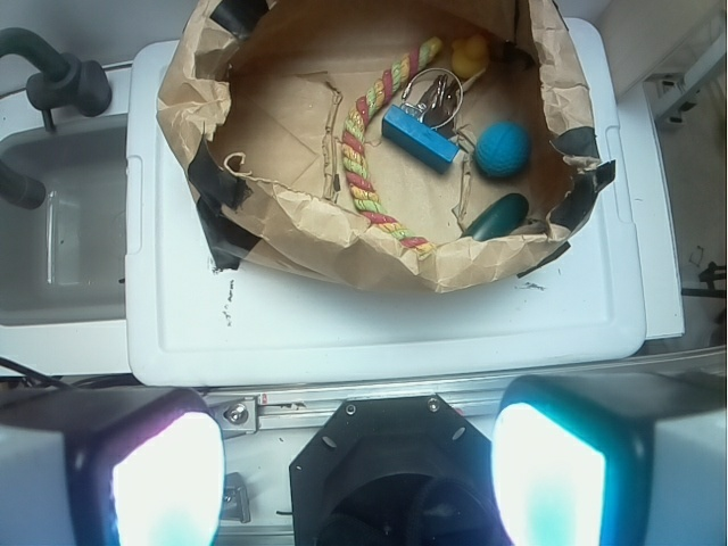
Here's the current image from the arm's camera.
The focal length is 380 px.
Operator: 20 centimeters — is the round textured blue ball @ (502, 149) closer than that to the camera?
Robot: no
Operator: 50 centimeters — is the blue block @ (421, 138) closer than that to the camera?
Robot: yes
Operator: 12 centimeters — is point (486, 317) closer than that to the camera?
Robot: no
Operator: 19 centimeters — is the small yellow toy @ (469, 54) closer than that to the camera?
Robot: no
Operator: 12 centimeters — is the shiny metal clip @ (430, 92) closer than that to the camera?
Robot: no
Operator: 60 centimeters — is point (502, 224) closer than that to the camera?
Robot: yes
